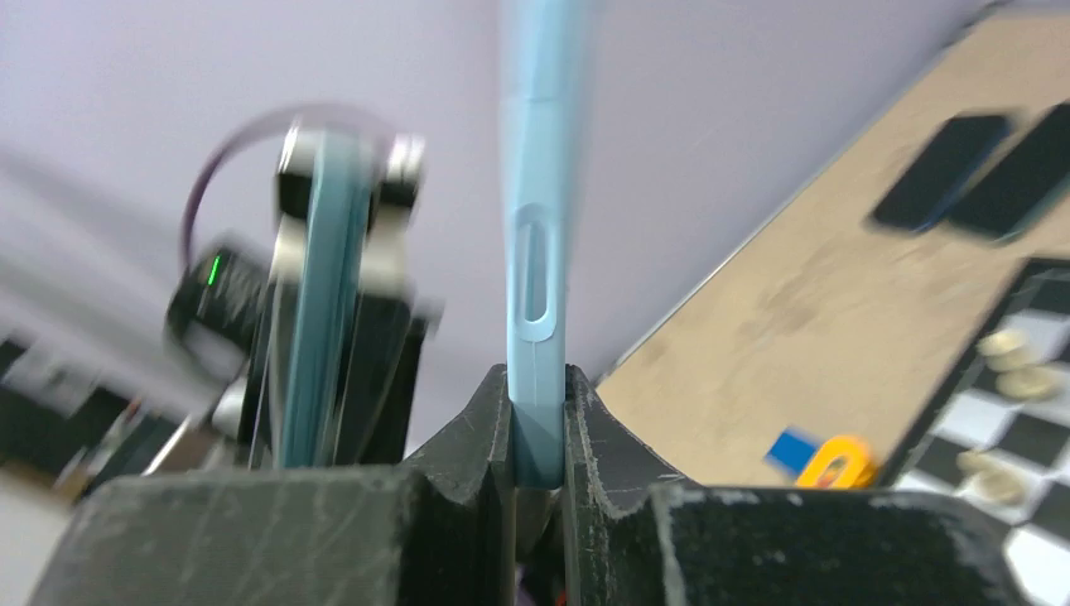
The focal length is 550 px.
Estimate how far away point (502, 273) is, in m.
0.781
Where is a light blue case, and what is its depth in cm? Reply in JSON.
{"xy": [540, 106], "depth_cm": 10.0}
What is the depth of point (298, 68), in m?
0.650
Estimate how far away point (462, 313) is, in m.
0.808
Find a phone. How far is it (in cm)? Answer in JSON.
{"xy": [923, 195], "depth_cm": 53.8}
